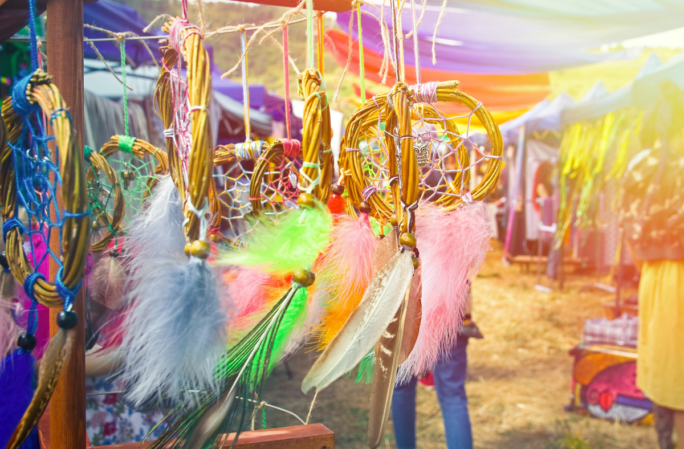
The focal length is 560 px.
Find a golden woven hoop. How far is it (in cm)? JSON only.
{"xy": [196, 122], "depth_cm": 29.5}
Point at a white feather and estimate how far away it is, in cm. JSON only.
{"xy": [363, 324], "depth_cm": 32.2}
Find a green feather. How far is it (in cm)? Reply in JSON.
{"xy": [284, 243], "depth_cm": 35.2}
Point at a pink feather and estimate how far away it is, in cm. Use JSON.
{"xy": [444, 277], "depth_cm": 37.0}
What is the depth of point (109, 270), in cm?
45.3
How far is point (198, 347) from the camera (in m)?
0.29
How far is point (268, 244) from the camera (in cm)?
35.4
